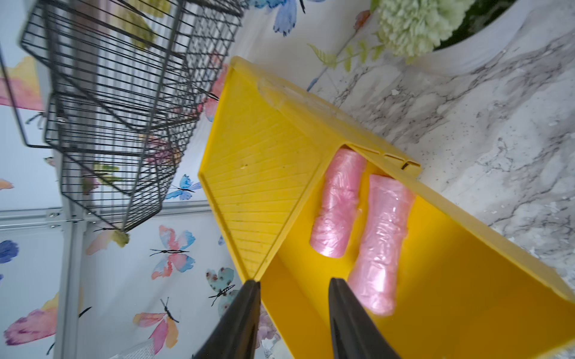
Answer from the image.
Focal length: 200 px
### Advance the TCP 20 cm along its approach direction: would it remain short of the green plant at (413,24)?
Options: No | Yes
No

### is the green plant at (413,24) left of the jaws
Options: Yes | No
No

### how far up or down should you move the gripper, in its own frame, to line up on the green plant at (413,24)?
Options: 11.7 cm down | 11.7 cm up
11.7 cm up

